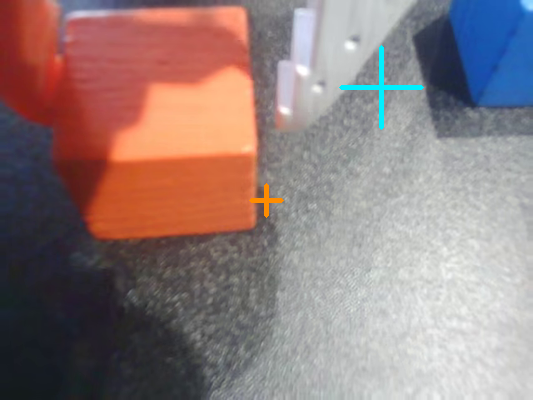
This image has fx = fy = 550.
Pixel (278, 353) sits 9.9cm from the camera.
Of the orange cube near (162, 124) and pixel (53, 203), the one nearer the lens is the orange cube near (162, 124).
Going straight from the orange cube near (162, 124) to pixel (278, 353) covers 4.6cm.
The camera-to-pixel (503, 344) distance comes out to 10.0cm.
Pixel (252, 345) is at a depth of 9.9cm.
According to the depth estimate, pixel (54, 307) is 10.2cm from the camera.
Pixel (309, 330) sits 10.1cm from the camera.
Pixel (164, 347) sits 9.9cm from the camera.
